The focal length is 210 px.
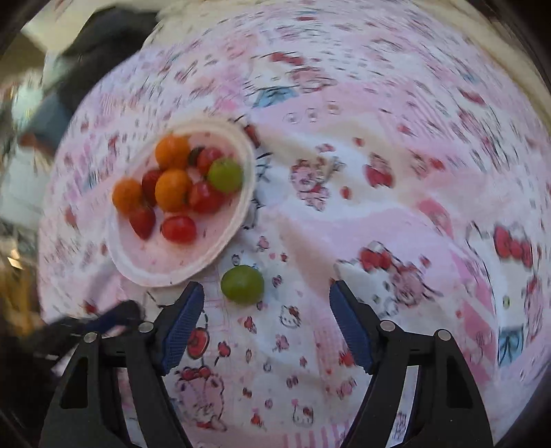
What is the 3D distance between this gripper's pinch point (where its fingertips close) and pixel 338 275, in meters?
0.048

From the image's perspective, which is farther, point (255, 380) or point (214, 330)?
point (214, 330)

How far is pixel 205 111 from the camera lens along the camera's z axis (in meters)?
0.233

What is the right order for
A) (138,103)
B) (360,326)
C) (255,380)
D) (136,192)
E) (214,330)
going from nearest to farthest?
(360,326)
(255,380)
(214,330)
(136,192)
(138,103)

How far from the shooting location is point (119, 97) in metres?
0.336

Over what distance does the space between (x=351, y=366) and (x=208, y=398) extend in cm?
11.7

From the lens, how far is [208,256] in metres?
0.167

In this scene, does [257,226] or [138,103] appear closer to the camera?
[257,226]

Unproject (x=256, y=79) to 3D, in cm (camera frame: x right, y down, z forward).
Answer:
(-1.5, -20.1, 23.4)

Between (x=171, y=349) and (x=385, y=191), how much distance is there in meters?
0.183

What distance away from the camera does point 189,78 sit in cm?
29.6

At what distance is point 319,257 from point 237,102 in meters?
0.190

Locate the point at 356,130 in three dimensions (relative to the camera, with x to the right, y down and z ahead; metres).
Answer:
(0.083, -0.091, 0.168)

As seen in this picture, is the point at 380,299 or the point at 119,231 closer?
the point at 380,299

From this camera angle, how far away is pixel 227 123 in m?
0.208

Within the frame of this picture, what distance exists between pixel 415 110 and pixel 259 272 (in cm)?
22.3

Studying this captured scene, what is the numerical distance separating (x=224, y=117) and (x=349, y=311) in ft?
0.727

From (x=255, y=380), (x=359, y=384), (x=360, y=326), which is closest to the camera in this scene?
(x=360, y=326)

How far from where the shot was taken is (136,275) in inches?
7.04

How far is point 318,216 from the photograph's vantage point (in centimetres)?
16.7

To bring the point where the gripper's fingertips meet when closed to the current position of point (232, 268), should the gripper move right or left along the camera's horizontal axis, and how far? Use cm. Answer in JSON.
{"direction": "left", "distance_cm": 2.8}

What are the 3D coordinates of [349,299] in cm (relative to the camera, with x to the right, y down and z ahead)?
(4.0, 3.4, 9.3)

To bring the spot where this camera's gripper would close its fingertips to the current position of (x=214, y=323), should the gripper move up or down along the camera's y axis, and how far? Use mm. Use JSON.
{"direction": "down", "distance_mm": 44}

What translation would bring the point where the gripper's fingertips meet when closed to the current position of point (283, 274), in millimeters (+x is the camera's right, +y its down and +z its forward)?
(12, -1, 35)

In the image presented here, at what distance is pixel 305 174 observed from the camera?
184 millimetres

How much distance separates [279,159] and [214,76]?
0.214 metres

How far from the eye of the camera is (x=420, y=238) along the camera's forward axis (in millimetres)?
124
